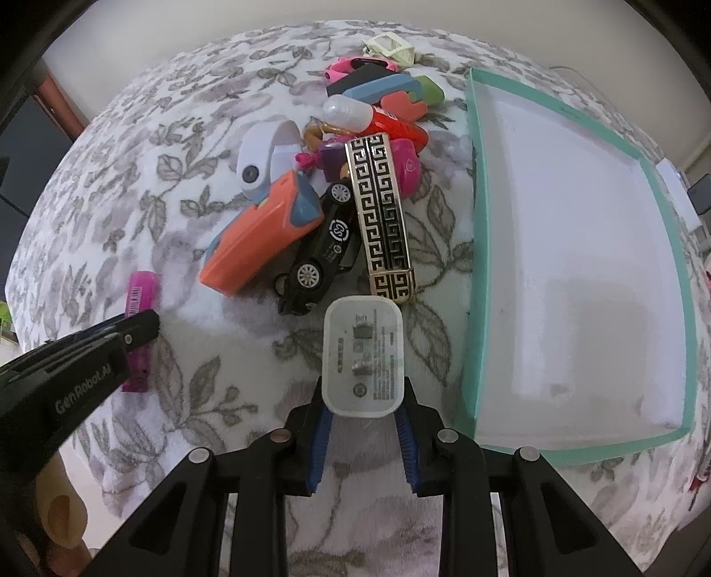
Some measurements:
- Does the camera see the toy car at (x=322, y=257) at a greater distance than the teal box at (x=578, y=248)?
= No.
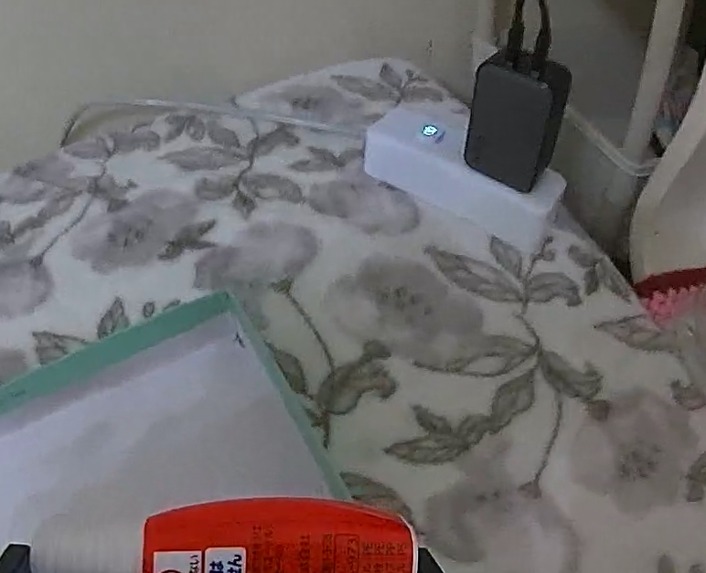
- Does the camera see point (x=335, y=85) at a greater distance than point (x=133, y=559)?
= Yes.
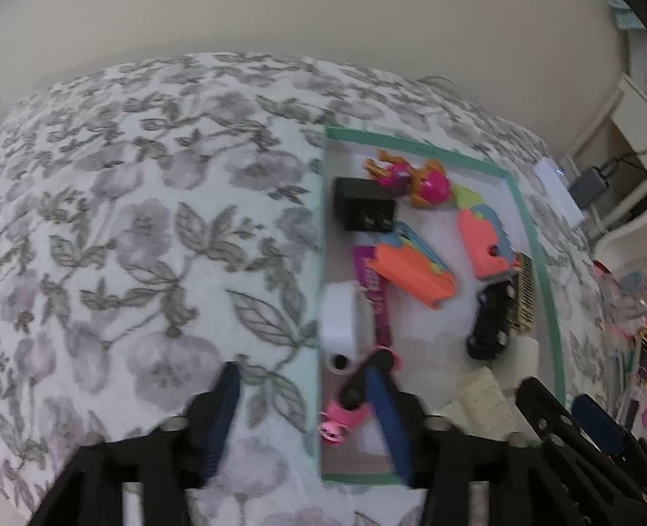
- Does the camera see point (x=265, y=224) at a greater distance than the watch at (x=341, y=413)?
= Yes.
